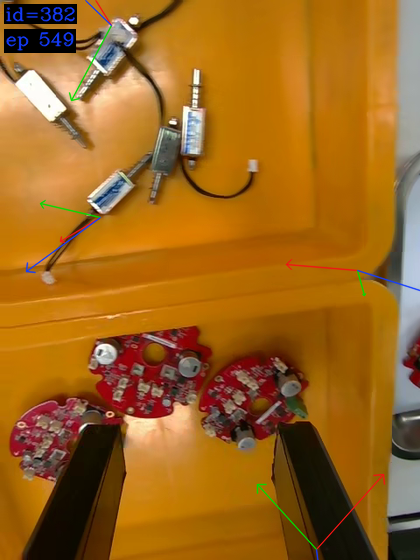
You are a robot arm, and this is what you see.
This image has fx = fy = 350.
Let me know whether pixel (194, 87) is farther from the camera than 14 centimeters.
Yes.
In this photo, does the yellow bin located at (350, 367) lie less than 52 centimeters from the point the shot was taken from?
Yes.
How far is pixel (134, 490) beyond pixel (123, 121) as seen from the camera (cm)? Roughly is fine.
9 centimeters.
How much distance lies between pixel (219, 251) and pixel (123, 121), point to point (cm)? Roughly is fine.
11 centimeters.
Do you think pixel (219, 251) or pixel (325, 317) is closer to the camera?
Pixel (219, 251).
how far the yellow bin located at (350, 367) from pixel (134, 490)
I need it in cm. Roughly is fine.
23 centimeters.
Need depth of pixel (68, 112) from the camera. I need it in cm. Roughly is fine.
23 centimeters.
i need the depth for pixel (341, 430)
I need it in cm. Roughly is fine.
28 centimeters.
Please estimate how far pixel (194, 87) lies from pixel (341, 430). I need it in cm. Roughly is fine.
29 centimeters.
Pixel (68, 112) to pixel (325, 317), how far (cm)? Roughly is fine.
24 centimeters.
